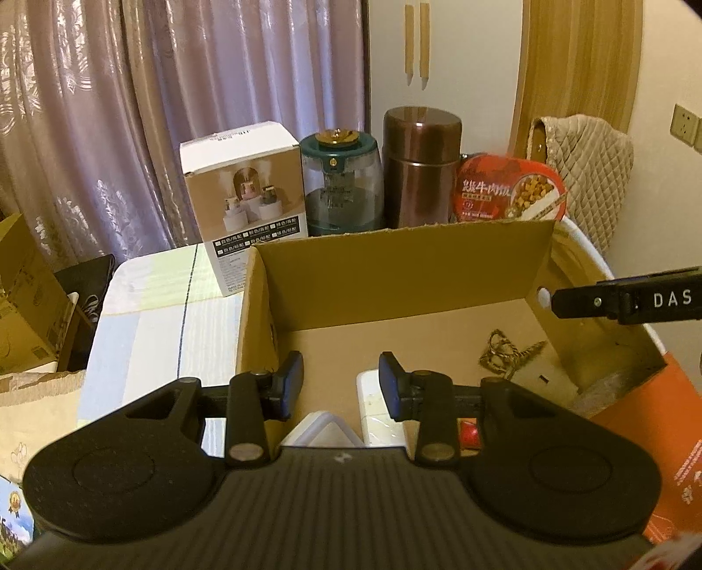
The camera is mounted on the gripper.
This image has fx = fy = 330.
<question>Which of these two is further from the camera: the white remote-like bar at (373, 407), the white container at (322, 431)?</question>
<answer>white remote-like bar</answer>
<question>I need to know: is the surface at (312, 23) nearer the camera than the surface at (105, 330) is? (Y/N)</question>
<answer>N.</answer>
<question>What's the as-the-crow-flies distance from the cardboard box at (395, 267) to the white container at (322, 431)? Report lengths in meters. Round it. Leave out the unit.</question>
<answer>0.17</answer>
<question>Judging from the image, how far is the surface at (343, 321) from the white remote-like bar at (373, 407)? Report lengths in meters. Round it. Leave out the unit.</question>
<answer>0.11</answer>
<question>Which object lies further away from the lens, the surface at (151, 211) or the cardboard box at (395, 267)?</question>
<answer>surface at (151, 211)</answer>
<question>Tell me how far it is between the surface at (494, 226) and the surface at (151, 211). Report lengths in meters. Round it. Leave out the unit.</question>
<answer>1.35</answer>
<question>What's the distance from my viewpoint to the surface at (343, 321)? Report lengths in meters. Round it. Leave out the unit.</question>
<answer>0.37</answer>
<question>Which is the more faraway one, the surface at (494, 226) or the surface at (214, 88)?</question>
<answer>surface at (214, 88)</answer>
